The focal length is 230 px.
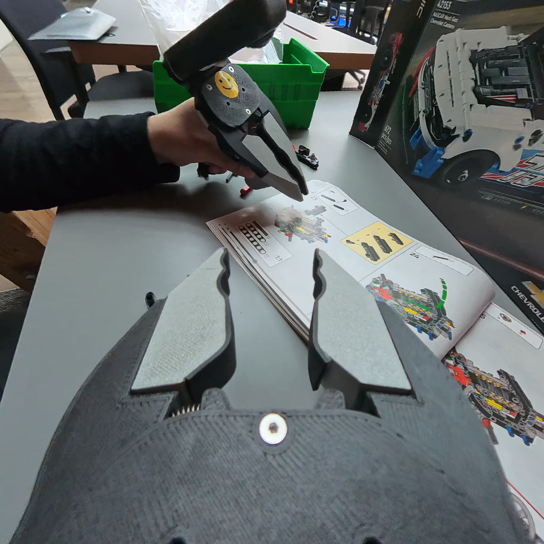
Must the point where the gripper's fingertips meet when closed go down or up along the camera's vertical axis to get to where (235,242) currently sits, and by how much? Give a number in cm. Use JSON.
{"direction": "up", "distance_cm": 2.1}

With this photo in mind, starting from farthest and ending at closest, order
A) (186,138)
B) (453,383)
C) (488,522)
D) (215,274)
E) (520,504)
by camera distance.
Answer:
1. (186,138)
2. (520,504)
3. (215,274)
4. (453,383)
5. (488,522)

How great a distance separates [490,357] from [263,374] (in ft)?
0.673

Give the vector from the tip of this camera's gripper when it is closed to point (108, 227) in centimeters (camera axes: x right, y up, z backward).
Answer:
(-19.5, 3.9, -12.0)

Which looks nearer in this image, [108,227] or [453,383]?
[453,383]

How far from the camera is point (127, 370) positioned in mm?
65

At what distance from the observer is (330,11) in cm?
294.6

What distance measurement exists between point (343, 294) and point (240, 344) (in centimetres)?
13.2

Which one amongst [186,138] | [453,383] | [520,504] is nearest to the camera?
[453,383]

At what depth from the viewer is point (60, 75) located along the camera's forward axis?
969 millimetres

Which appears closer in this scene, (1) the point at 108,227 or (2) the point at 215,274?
(2) the point at 215,274

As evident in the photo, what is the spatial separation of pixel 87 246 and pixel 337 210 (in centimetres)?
31.0

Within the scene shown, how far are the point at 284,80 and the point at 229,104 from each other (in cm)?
23.6

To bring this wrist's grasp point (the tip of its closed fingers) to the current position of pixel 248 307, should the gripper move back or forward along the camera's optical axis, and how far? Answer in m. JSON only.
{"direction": "forward", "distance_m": 0.071}

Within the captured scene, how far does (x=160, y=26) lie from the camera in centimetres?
37.7

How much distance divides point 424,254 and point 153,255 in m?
0.306

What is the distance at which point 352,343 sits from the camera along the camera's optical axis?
0.075m

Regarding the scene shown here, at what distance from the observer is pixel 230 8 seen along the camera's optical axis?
0.533 ft

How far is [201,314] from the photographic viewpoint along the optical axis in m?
0.085

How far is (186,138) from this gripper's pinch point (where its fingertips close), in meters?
0.200

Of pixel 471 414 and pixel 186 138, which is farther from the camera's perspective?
pixel 186 138

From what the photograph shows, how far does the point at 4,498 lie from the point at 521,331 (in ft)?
1.384

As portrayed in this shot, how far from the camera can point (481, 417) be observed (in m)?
0.176

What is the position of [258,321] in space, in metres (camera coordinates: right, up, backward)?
(-0.012, -0.047, -0.216)

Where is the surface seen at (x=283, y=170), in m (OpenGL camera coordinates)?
(0.014, 0.118, -0.267)

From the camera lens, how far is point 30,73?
2613 mm

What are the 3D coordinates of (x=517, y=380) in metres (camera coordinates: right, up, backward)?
(0.210, -0.093, -0.195)
